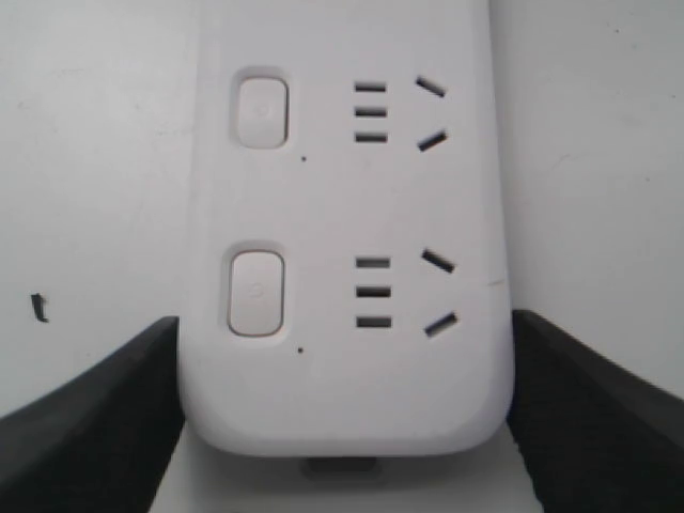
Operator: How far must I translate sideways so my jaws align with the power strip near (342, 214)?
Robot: Left by 1 mm
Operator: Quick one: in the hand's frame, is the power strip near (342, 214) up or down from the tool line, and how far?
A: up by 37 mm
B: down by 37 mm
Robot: A: up by 37 mm
